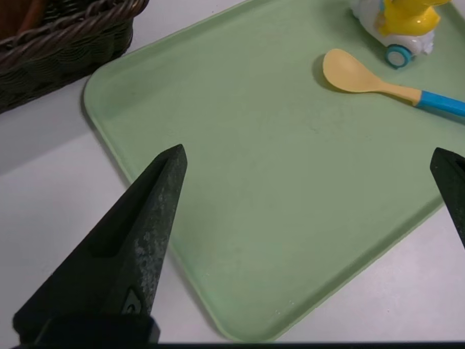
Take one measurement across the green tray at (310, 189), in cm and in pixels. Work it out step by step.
Real size ≈ 27.2 cm
Edge pixels: (243, 3), (392, 245)
Apparent size = √((392 − 243)² + (245 − 3)²) = 284 px
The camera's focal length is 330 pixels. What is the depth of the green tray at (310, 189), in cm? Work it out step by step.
Depth = focal length × real size / apparent size = 330 × 27.2 / 284 = 31.6 cm
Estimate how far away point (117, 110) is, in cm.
28.8
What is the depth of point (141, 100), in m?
0.29
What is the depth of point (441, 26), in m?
0.37
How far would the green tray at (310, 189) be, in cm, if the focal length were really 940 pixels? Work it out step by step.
Depth = focal length × real size / apparent size = 940 × 27.2 / 284 = 90.0 cm
